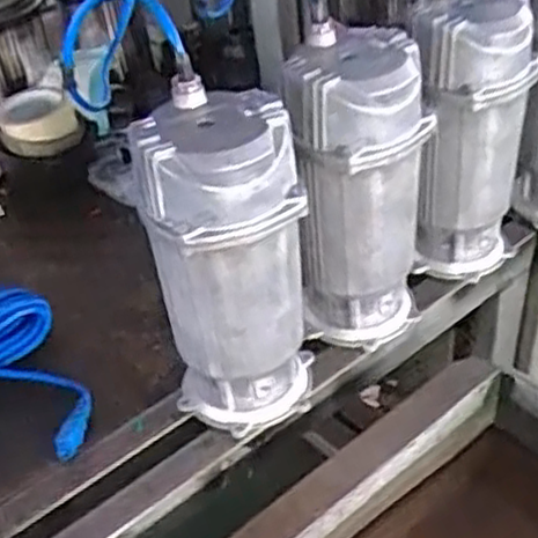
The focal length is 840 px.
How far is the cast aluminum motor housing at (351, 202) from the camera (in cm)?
82.1
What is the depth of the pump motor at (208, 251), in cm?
74.4
